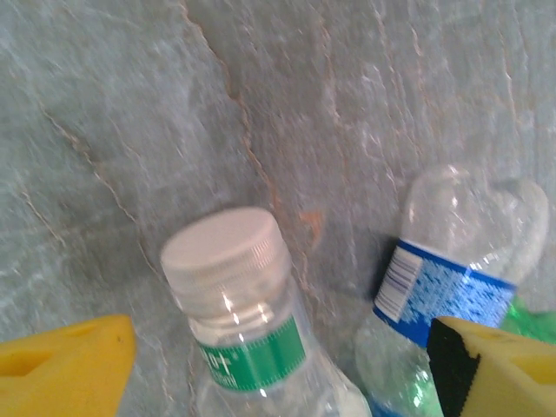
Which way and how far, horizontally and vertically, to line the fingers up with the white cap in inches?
Left by 0.6 inches / up by 0.6 inches.
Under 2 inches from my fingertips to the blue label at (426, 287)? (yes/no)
No.
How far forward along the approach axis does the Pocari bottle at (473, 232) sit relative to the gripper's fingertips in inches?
2.6 inches.
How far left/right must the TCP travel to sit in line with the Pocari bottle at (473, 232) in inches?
Right by 3.5 inches.
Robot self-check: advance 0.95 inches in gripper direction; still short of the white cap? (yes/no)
No.
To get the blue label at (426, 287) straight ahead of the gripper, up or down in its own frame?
Down.
